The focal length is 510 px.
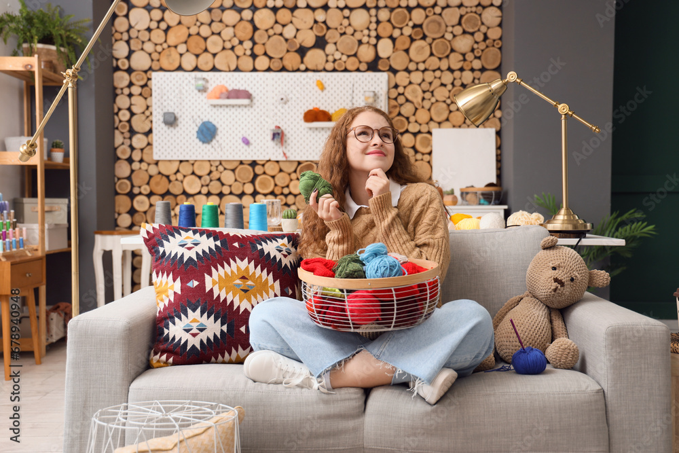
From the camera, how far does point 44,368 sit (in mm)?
2779

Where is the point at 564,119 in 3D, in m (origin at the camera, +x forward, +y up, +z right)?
(2.13, 0.45, 0.94)

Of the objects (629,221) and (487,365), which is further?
(629,221)

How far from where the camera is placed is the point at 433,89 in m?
4.10

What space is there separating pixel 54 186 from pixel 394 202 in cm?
305

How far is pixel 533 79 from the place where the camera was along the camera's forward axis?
3678mm

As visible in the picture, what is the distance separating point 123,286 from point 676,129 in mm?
4319

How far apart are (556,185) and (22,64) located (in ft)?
11.8

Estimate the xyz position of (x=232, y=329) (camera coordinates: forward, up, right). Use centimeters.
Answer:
(151, -30, -32)

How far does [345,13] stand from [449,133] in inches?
50.2

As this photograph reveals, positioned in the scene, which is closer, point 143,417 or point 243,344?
point 143,417

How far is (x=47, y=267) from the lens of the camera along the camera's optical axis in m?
3.68

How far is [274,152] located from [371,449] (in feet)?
10.3

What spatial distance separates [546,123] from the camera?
3.70m

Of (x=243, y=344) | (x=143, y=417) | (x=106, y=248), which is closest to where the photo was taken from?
(x=143, y=417)

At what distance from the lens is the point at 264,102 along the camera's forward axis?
161 inches

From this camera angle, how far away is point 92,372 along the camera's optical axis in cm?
132

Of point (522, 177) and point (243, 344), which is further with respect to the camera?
point (522, 177)

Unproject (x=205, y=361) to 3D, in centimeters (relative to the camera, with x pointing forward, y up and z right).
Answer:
(150, -40, -39)

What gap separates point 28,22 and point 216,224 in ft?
6.96

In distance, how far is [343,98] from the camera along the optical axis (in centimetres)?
409

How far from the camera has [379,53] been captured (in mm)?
4109

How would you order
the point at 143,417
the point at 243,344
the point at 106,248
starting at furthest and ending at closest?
the point at 106,248
the point at 243,344
the point at 143,417
